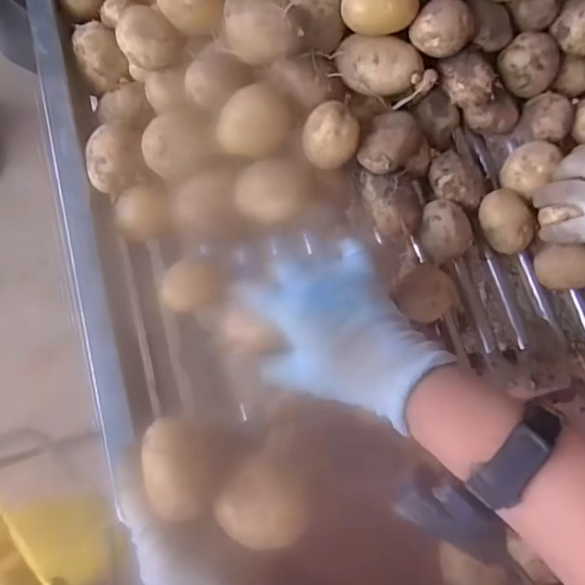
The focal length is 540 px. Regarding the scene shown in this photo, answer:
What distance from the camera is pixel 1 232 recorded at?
1.39 metres

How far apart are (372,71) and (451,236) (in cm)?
17.0

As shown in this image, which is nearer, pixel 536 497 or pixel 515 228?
pixel 536 497

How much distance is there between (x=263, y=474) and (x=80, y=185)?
31.3 centimetres

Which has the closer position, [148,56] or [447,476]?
[447,476]

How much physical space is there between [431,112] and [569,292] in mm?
230

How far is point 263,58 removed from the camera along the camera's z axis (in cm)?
47.0

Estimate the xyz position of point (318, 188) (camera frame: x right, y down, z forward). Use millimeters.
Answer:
(25, -102, 516)

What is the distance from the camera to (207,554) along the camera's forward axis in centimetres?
37.6

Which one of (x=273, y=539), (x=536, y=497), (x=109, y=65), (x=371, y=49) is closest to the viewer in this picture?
(x=536, y=497)

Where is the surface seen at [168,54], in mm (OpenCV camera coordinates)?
(-120, -230, 506)

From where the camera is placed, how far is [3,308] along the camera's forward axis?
1.29 metres

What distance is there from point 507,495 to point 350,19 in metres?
0.40

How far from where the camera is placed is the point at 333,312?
36.8cm

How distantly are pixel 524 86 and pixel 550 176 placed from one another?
0.10 m

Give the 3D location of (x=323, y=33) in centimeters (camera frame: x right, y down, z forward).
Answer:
(2.8, -23.8, 48.0)

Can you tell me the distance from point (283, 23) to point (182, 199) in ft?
0.59

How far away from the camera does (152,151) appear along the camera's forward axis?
0.48 meters

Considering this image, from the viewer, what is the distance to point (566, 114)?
530 mm

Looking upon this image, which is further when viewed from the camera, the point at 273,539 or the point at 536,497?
the point at 273,539

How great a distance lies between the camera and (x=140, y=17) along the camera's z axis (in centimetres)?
48.7

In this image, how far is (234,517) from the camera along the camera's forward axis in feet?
1.25

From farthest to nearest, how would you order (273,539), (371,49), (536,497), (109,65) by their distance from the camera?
(109,65) → (371,49) → (273,539) → (536,497)
